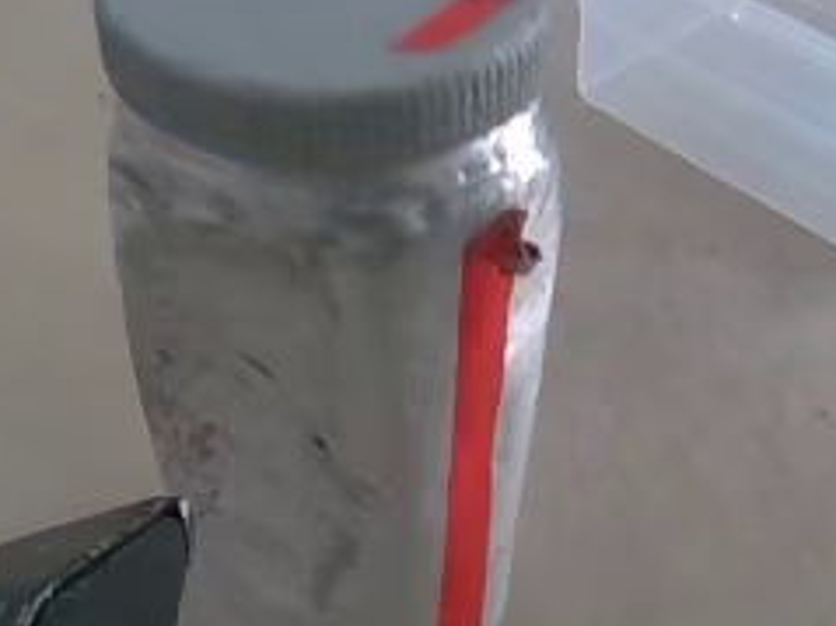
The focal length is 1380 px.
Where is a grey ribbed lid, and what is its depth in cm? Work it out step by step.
Pixel: (278, 8)
Endpoints: (99, 22), (543, 22)
Size in pixels = 543 - 99 = 444 px
Actual size ~ 4.5 cm
Depth = focal length * actual size / size in pixels = 1380 * 4.5 / 444 = 14.0 cm
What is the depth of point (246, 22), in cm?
13.7
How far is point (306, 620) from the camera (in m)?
0.184
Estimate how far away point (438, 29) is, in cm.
14.0
